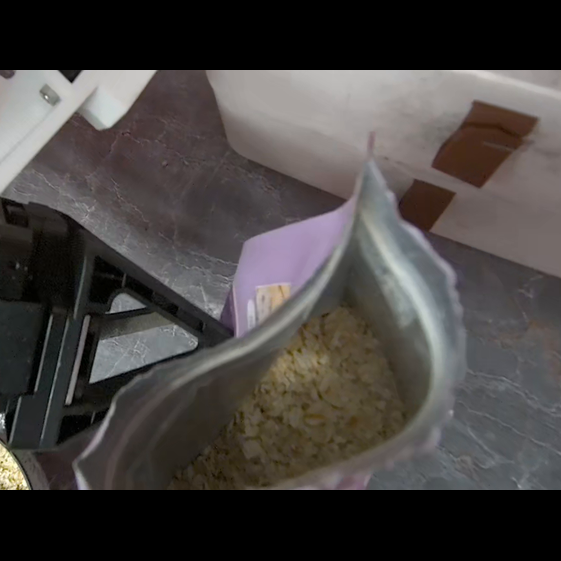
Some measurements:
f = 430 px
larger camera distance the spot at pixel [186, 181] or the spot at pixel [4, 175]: The spot at pixel [186, 181]
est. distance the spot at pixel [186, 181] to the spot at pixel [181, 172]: 8mm
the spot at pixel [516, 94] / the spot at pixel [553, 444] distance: 205mm
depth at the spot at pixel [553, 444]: 288mm
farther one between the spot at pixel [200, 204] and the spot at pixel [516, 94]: The spot at pixel [200, 204]
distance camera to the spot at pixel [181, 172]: 313mm
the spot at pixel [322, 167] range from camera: 274mm
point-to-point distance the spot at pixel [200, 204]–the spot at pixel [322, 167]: 90mm
